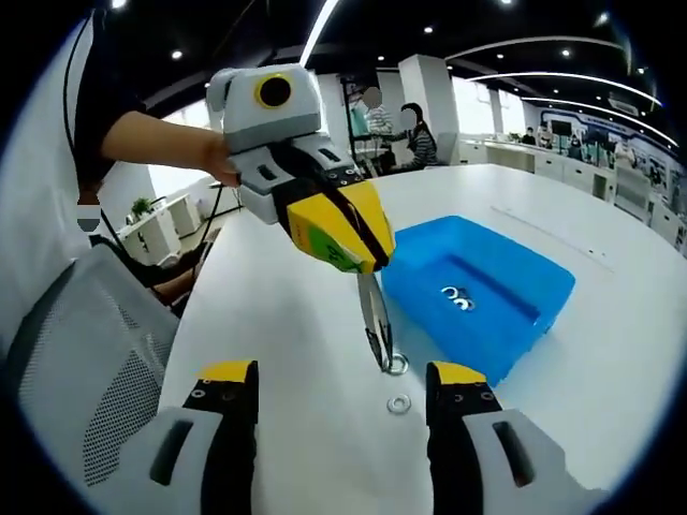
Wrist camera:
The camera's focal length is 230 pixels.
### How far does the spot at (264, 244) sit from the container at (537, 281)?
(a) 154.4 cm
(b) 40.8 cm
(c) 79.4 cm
b

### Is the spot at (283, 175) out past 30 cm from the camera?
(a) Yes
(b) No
b

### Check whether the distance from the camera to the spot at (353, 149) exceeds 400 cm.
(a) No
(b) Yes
a

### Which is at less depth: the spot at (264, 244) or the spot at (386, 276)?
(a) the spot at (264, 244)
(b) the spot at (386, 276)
b

